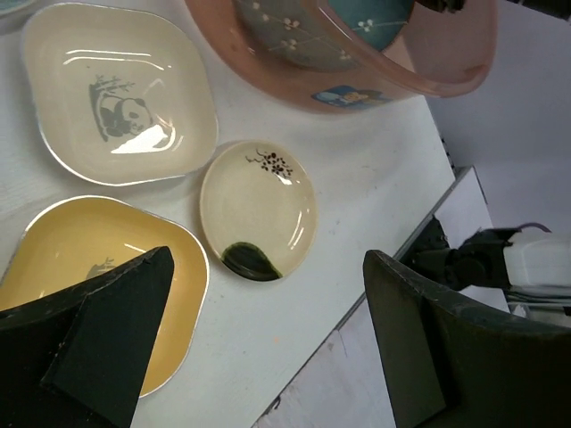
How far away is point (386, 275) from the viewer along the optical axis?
0.12 meters

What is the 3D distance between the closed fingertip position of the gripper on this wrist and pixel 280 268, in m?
0.24

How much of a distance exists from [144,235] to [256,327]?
157 millimetres

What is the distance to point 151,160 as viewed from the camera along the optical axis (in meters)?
0.32

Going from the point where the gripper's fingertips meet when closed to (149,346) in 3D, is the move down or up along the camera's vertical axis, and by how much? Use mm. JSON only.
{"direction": "down", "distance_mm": 30}

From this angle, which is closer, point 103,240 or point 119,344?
point 119,344

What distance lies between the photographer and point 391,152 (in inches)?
21.77

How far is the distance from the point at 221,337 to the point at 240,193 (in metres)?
0.15

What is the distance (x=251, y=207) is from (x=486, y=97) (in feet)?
1.70

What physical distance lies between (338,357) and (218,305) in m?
0.19

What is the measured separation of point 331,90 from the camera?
0.37 meters

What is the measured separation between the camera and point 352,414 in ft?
1.50

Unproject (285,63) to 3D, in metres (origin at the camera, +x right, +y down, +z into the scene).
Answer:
(0.006, -0.155, 0.352)

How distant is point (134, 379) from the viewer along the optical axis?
11.4cm

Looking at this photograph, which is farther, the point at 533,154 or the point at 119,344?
the point at 533,154

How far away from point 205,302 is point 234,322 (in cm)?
4.0

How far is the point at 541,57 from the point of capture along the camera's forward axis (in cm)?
54.9

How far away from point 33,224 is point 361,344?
406 mm

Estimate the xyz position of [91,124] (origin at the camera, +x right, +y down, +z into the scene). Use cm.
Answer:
(-15.8, -7.9, 29.3)

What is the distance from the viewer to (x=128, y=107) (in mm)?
313

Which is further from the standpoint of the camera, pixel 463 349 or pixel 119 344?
pixel 119 344

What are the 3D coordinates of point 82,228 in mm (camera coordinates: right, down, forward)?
(-157, 9, 278)

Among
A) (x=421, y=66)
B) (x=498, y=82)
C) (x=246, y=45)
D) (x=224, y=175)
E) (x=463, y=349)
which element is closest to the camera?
(x=463, y=349)

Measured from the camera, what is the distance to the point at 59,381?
0.251ft

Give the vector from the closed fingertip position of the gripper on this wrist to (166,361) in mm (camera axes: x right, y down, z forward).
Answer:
(-89, 105, 143)

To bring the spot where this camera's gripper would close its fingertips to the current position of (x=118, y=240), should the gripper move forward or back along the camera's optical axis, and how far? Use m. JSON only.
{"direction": "forward", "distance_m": 0.148}

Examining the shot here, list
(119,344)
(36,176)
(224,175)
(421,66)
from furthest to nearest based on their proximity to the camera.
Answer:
(421,66) → (224,175) → (36,176) → (119,344)
